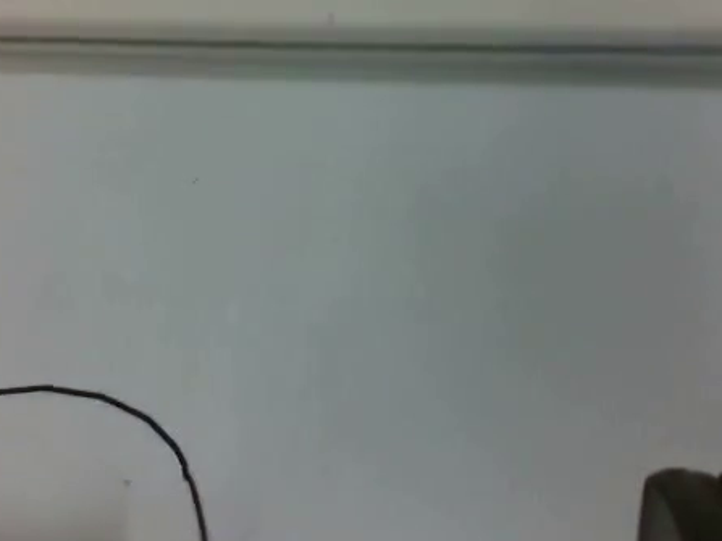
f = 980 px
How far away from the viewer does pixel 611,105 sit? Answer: ~27.3 cm.
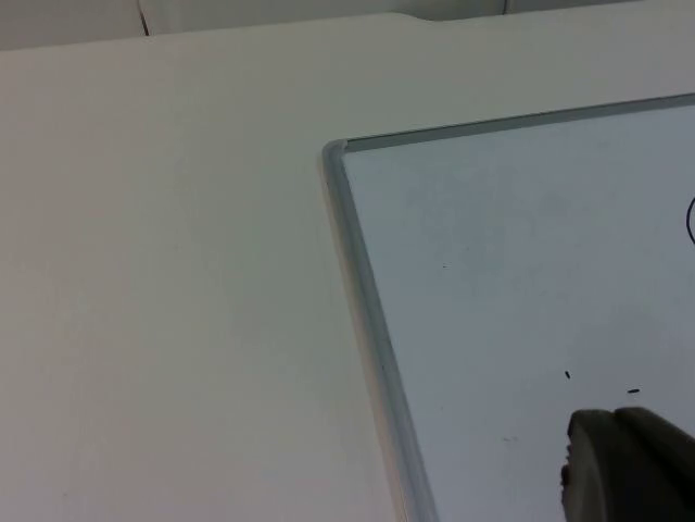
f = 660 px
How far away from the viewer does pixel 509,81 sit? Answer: ~64.7 cm.
